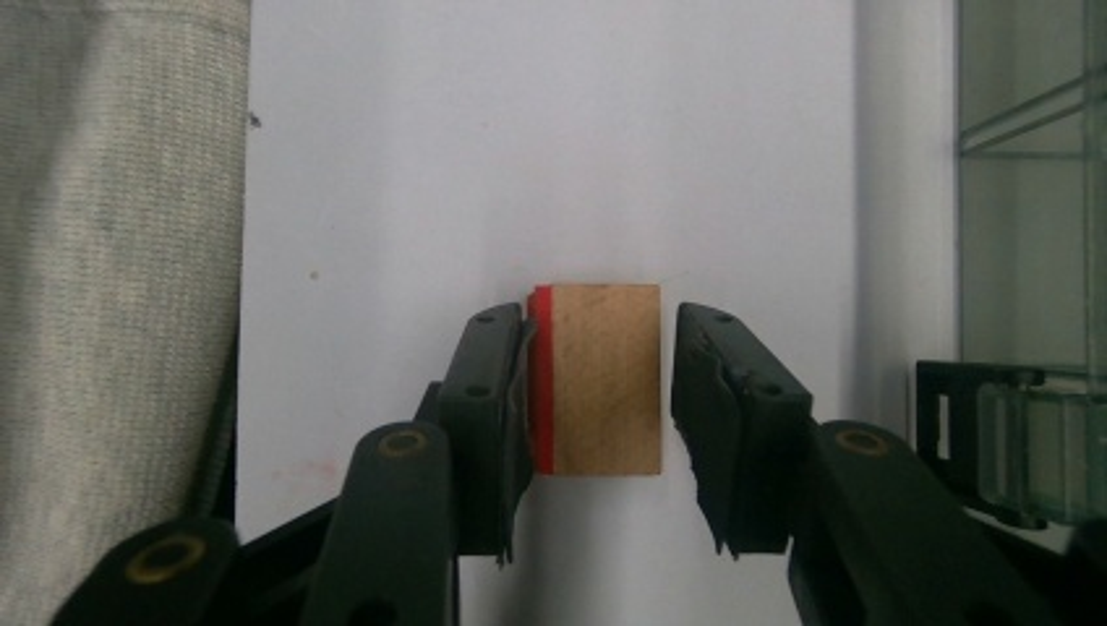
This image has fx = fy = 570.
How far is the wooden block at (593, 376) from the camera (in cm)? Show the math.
True span ≈ 2.9 cm
Edges: (593, 285), (593, 473)
Span in the image = 473 - 285 = 188 px
Depth = focal length × true span / span in the image = 570 × 2.9 / 188 = 8.8 cm
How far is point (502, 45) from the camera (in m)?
0.119
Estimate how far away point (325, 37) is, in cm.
11.8
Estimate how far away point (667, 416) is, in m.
0.105
